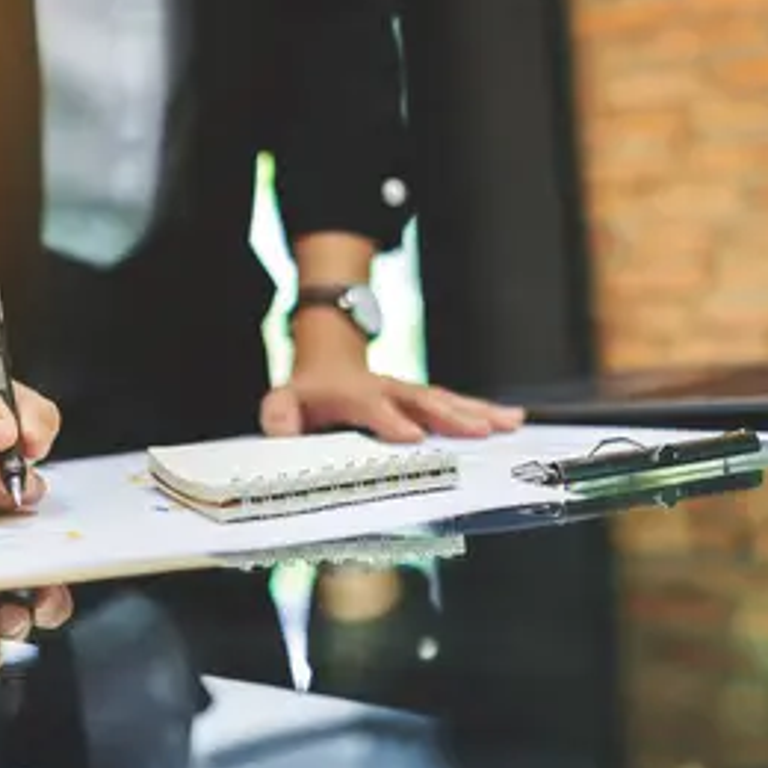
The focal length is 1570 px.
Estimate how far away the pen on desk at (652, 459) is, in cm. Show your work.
Edges: (513, 474), (758, 434)
Actual span: about 12.5 cm
Span in the image = sqrt((758 - 513)^2 + (474 - 434)^2) = 248 px
Distance = focal length * actual span / span in the image = 1570 * 12.5 / 248 = 79.1 cm
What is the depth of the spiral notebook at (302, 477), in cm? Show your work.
Edges: (160, 489), (452, 454)
Actual span: about 13.9 cm
Span in the image = sqrt((452 - 160)^2 + (489 - 454)^2) = 294 px
Distance = focal length * actual span / span in the image = 1570 * 13.9 / 294 = 74.2 cm
